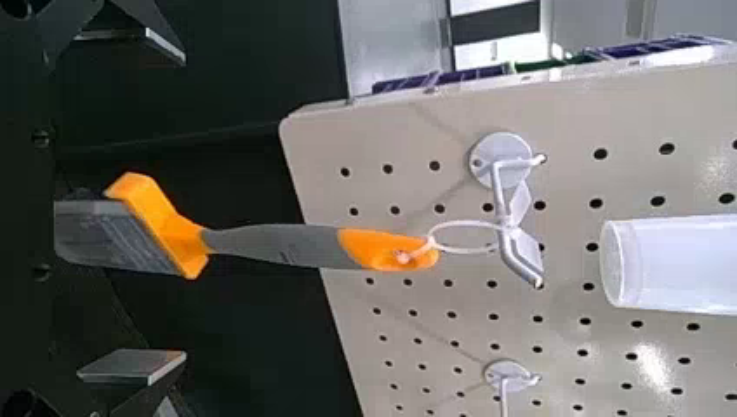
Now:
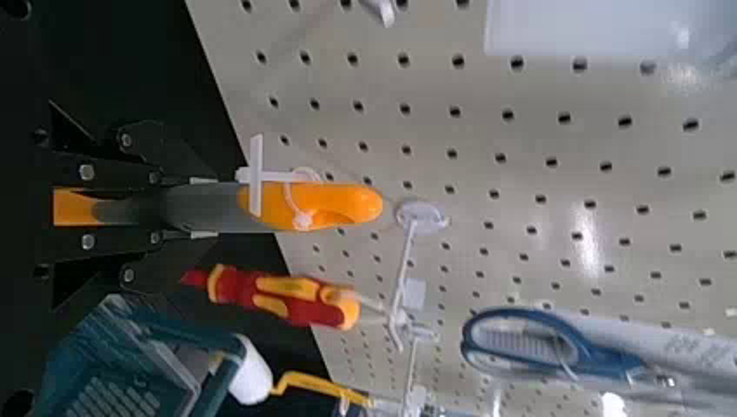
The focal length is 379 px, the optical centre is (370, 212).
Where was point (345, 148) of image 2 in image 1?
[434, 316]
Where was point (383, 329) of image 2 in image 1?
out of view
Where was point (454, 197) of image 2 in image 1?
[542, 356]
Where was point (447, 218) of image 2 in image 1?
[537, 375]
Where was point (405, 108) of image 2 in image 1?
[492, 283]
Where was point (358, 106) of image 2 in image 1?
[447, 282]
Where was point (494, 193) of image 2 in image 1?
[583, 352]
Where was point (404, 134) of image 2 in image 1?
[491, 304]
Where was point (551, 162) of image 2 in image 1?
[637, 323]
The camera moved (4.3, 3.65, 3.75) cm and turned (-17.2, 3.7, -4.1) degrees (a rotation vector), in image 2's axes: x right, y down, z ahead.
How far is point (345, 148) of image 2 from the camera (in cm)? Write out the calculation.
Same point in image 1: (434, 316)
Lens distortion: small
Without the rotation = (434, 316) rotated by (17.2, -3.7, 4.1) degrees = (404, 203)
Shift in x = 404 − 345 = 59 px
Pixels from centre = 404 − 370 = 34 px
Depth = (focal length × move right − pixels from centre × move ahead) / shift = (379 × 4.3 − 34 × 3.75) / 59 = (1629.7 − 127.5) / 59 = 1502.2 / 59 = 25.5 cm
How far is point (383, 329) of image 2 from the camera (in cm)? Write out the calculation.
Same point in image 1: out of view, so can't triangulate
Depth by eye ≈ 41.5 cm
